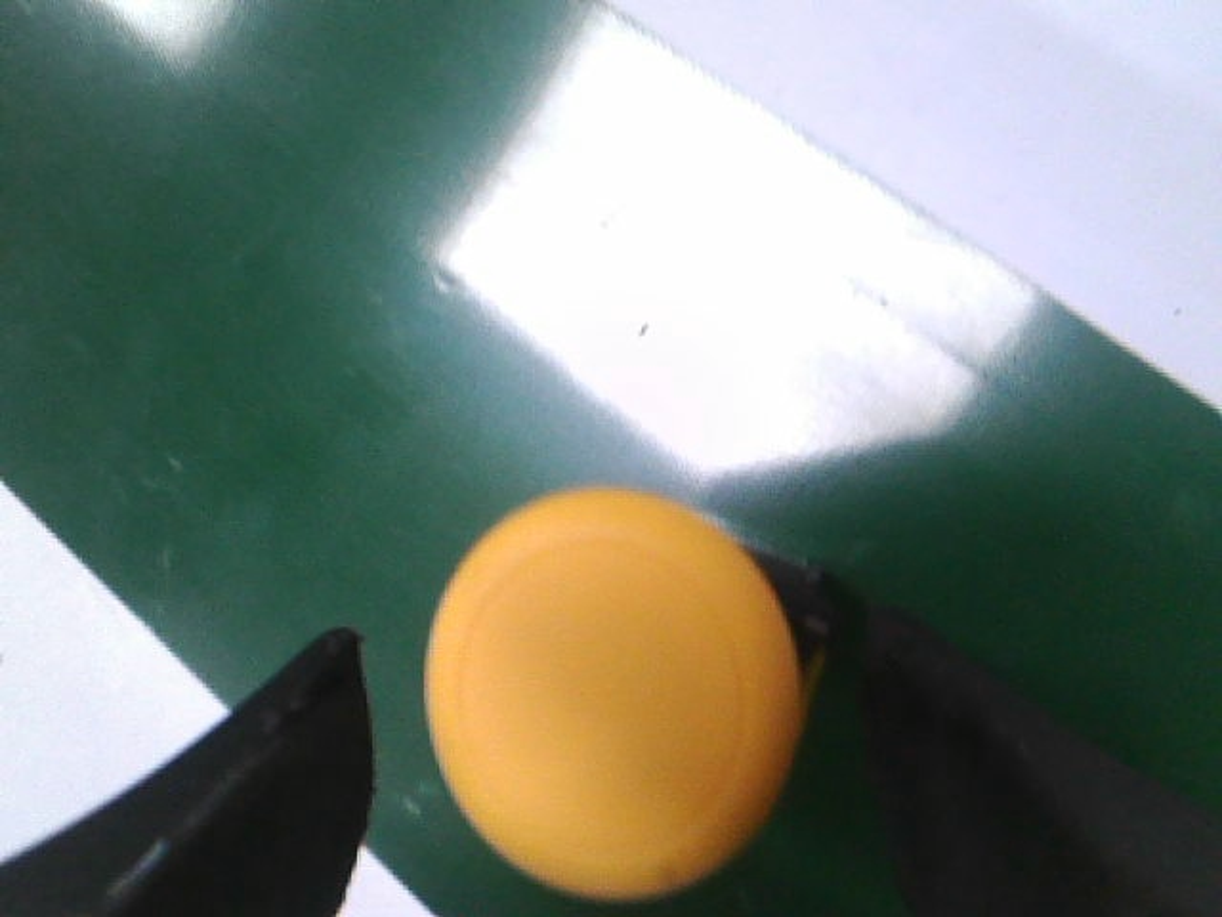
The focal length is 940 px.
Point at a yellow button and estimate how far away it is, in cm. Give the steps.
Pixel: (613, 682)
Opposite edges: (435, 751), (787, 634)
Apparent size = √((787 - 435)² + (751 - 634)²) = 371 px
Actual size ≈ 4.3 cm
Depth = focal length · actual size / apparent size = 940 · 4.3 / 371 = 10.9 cm
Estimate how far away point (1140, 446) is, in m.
0.15
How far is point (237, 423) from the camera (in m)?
0.19
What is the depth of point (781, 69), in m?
0.24
